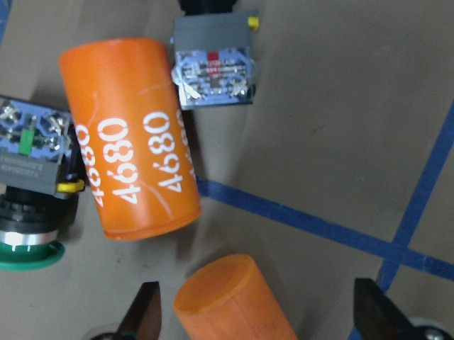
How far are you from the plain orange cylinder @ (234, 297)? Measure from the fingertips.
Answer: 1.9 centimetres
Checking alignment with the green-capped button @ (28, 234): does the arm go left or right?
Answer: left
How much should the hand move up or down, in its own frame, to line up with the green-capped button @ (28, 234)?
Answer: 3.2 centimetres up
